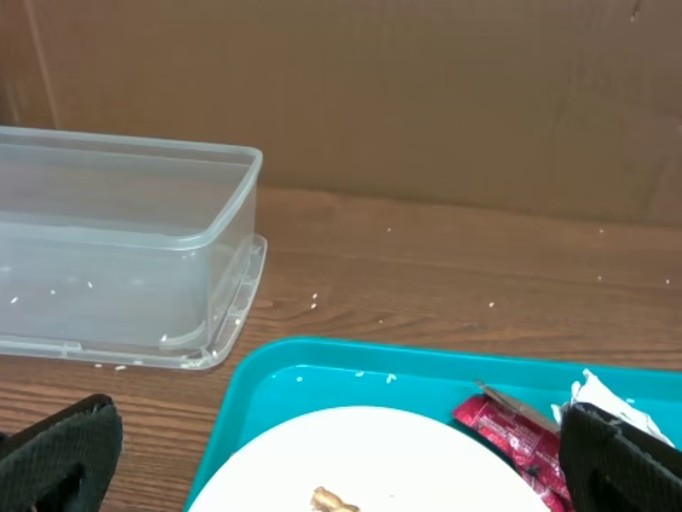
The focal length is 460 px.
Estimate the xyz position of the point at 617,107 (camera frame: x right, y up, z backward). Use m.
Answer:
(0.321, 0.173, -0.531)

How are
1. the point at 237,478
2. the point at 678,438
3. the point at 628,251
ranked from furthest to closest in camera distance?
1. the point at 628,251
2. the point at 678,438
3. the point at 237,478

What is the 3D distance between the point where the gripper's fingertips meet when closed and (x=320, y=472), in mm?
175

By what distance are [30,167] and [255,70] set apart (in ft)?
0.880

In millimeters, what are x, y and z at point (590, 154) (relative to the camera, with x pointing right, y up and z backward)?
(305, 124, -561)

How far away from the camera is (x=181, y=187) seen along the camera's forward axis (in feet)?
1.433

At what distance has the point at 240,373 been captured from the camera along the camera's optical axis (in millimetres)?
308

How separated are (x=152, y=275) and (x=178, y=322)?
44 mm

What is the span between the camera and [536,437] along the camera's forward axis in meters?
0.272

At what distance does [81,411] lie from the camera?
8.3 centimetres

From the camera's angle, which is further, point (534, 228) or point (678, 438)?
point (534, 228)

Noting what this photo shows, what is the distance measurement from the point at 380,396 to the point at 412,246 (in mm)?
226

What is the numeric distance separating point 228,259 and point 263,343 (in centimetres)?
7.1

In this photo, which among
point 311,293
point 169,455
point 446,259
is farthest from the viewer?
point 446,259

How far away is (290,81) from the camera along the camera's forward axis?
1.846ft

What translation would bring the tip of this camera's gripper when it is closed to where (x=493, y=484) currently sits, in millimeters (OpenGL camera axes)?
(82, -87, -148)

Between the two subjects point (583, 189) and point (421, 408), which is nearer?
point (421, 408)

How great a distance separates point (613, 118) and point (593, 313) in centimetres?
25.9

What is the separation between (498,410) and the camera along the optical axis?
0.951ft

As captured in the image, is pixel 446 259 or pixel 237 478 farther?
pixel 446 259

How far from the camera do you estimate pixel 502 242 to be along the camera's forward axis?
0.533 metres

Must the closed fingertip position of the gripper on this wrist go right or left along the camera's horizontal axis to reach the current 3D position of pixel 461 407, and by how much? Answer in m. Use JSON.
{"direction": "right", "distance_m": 0.078}

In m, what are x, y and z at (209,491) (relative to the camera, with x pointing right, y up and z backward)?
(-0.064, -0.115, -0.224)

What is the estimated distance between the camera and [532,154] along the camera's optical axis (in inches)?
22.45

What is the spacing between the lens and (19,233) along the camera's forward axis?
0.279 m

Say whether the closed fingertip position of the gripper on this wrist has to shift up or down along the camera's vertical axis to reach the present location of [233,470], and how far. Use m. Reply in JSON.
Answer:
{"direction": "down", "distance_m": 0.076}

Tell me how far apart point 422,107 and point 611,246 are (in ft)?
0.912
